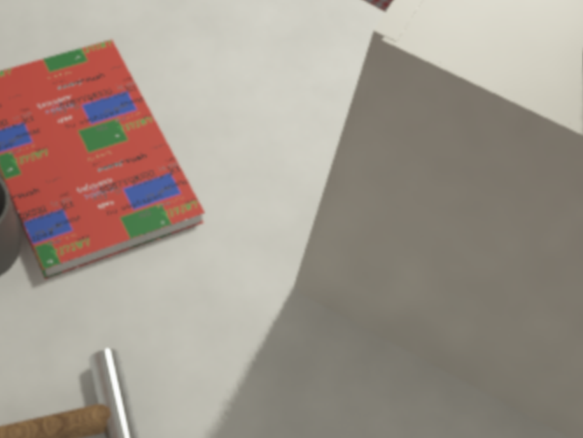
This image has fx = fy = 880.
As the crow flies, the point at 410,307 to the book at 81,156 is 34.8 cm.
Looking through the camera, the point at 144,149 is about 86.9 cm away.
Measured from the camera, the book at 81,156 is 85.3 cm away.
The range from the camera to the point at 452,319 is 74.1 cm.
